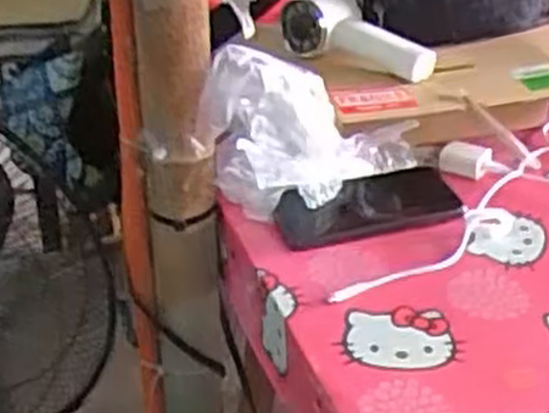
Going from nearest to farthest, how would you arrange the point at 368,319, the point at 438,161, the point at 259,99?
the point at 368,319 < the point at 259,99 < the point at 438,161

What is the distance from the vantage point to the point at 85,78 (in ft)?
4.39

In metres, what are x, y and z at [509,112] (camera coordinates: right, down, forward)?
(0.230, -0.092, 0.915)

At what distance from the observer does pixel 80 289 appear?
1.32 meters

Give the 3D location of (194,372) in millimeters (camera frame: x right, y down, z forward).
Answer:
(-76, 157, 903)

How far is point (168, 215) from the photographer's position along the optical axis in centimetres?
82.5

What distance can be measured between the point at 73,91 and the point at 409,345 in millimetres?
805

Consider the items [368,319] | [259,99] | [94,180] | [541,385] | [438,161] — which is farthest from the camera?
[94,180]

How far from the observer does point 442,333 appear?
2.256 feet

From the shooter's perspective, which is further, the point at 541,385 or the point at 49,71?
the point at 49,71

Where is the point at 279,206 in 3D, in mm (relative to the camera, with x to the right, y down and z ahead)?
(4, 0, 832)

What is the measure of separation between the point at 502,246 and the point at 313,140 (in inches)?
7.30

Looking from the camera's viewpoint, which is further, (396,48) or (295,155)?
(396,48)

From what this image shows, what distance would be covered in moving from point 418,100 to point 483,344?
285 millimetres

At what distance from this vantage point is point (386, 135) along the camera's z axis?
0.85m

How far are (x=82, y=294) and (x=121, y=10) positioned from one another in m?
0.63

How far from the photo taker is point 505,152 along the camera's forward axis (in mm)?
902

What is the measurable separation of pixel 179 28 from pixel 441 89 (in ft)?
0.91

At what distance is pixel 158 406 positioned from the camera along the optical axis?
0.94 m

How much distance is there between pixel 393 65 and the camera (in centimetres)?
92.2

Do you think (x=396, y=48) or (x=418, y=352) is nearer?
(x=418, y=352)

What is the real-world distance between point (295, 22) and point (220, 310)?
29.8cm

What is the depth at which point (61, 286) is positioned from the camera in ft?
4.37
